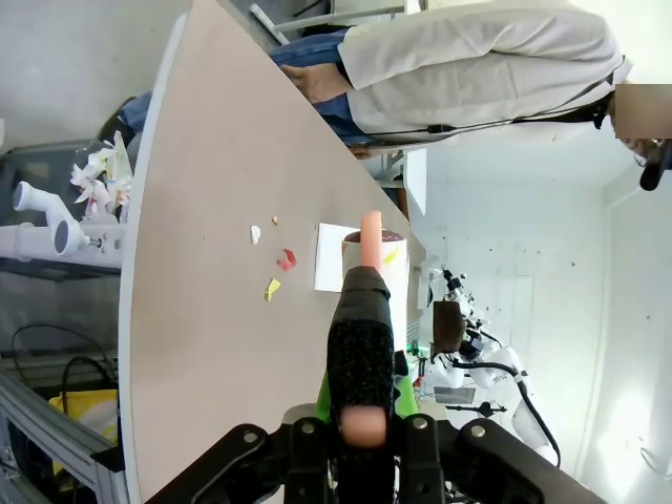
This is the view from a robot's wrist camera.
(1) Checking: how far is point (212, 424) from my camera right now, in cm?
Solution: 33.6 centimetres.
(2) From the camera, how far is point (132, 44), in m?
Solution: 1.003 metres.
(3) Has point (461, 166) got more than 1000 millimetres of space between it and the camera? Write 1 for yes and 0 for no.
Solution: 1
